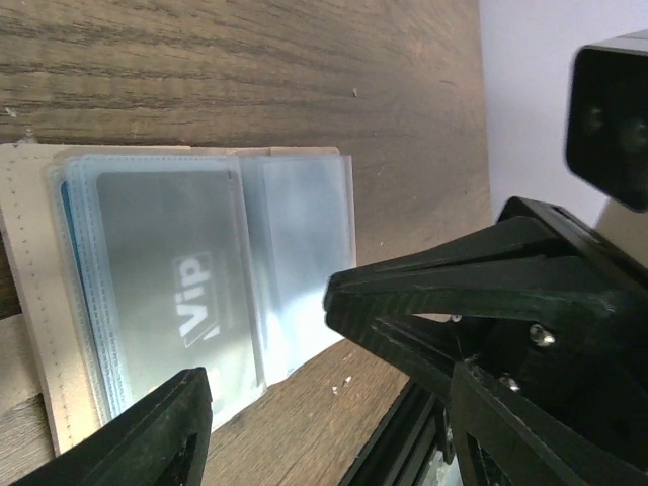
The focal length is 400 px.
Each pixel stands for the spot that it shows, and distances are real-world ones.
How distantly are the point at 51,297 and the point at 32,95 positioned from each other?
53mm

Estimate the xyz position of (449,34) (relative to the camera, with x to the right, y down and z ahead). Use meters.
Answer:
(0.136, -0.238, 0.442)

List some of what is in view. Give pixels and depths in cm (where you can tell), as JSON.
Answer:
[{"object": "clear plastic sleeves", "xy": [298, 253]}, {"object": "grey credit card", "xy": [162, 273], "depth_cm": 12.7}]

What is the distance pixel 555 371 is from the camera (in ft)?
0.39

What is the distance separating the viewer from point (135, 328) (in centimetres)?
12.0

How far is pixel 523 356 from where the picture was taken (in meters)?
0.12

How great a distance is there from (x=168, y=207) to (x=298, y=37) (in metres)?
0.13

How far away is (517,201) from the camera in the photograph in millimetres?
161

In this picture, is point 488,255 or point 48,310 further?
point 488,255

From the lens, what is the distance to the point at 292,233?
0.586ft

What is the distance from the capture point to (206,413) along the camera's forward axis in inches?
3.68

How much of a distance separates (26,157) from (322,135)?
14.7 centimetres

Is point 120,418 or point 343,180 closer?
point 120,418

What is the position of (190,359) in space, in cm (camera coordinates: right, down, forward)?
(-4.7, 3.9, 13.7)

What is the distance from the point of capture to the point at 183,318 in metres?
0.13

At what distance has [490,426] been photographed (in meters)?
0.07

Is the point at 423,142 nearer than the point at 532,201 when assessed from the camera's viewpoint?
No

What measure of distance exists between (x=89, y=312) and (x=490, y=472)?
0.355ft
